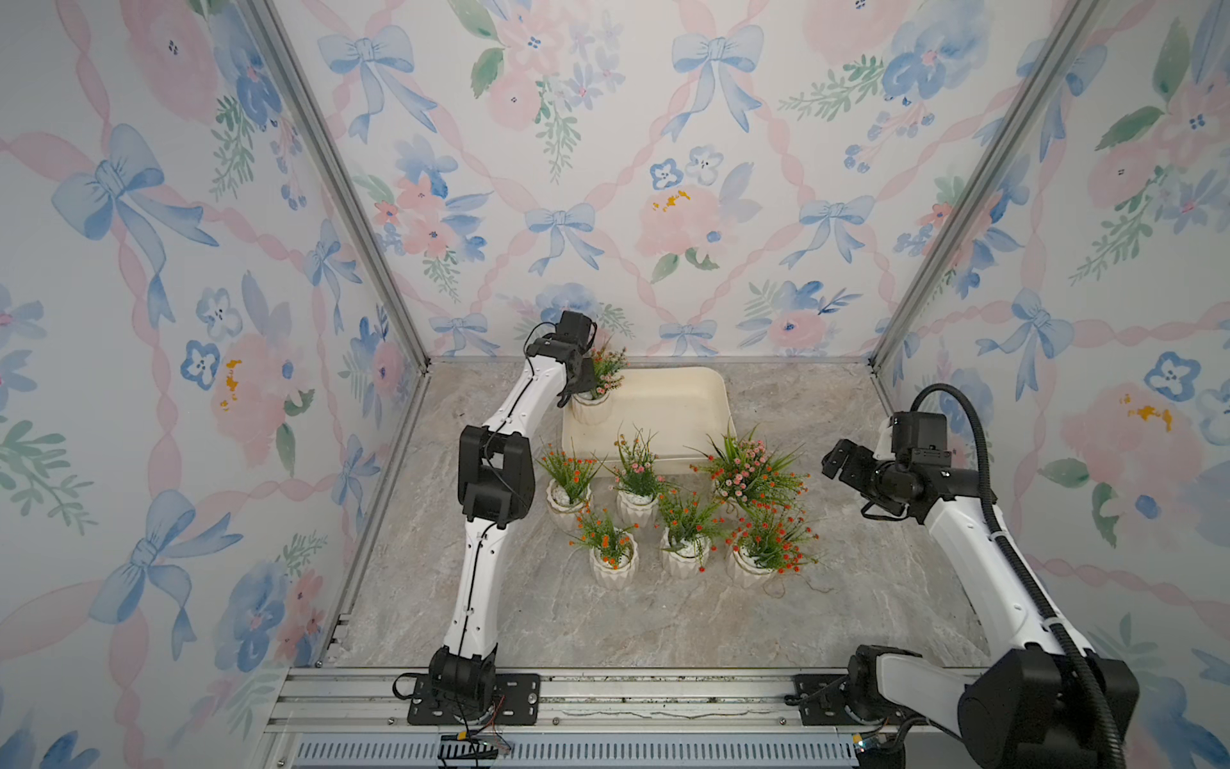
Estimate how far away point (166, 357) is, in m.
0.550
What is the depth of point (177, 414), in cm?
56.5
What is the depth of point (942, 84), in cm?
79.8
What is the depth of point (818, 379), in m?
1.206
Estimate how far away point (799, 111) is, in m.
0.834
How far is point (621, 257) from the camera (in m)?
1.055
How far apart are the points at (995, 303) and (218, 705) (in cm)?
139.7
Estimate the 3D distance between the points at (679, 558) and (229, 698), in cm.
68.2
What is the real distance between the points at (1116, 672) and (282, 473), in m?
1.021
